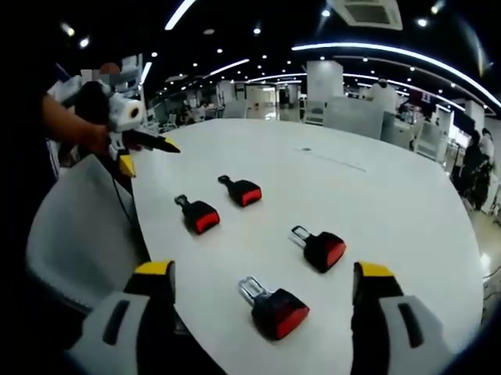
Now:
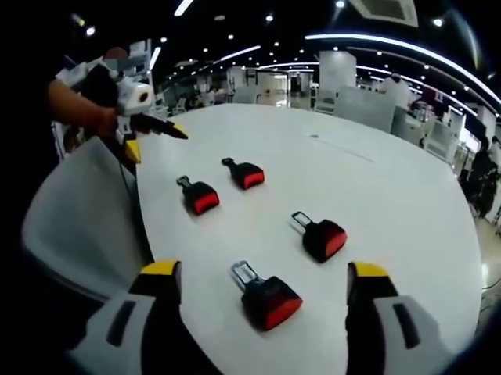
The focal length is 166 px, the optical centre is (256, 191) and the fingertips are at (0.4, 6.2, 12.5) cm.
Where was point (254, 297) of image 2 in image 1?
[263, 310]
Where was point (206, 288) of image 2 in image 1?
[215, 305]
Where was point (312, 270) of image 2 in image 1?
[315, 281]
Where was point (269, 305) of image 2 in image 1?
[278, 316]
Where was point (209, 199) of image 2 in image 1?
[210, 218]
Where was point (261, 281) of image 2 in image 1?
[268, 294]
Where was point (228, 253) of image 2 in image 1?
[234, 270]
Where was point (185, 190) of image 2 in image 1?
[184, 209]
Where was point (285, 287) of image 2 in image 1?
[292, 298]
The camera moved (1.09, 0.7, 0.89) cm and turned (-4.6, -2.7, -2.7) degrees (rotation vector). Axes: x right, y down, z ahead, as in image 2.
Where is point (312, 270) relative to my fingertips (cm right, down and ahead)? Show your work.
In image 1: (315, 281)
Lens distortion: too large to triangulate
Depth ≈ 18.3 cm
Right of the camera ≈ 7.1 cm
Down from the camera ≈ 10.0 cm
Offset = (right, down, depth) − fingertips = (7.1, 10.0, 18.3) − (0.4, 6.2, 12.5) = (6.7, 3.8, 5.8) cm
If I closed now, would that point be between the fingertips? no
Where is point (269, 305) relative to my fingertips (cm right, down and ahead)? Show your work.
In image 1: (278, 316)
Lens distortion: too large to triangulate
Depth ≈ 12.9 cm
Right of the camera ≈ 1.2 cm
Down from the camera ≈ 10.8 cm
Offset = (right, down, depth) − fingertips = (1.2, 10.8, 12.9) − (0.4, 6.2, 12.5) = (0.8, 4.6, 0.4) cm
If I closed now, would that point be between the fingertips? no
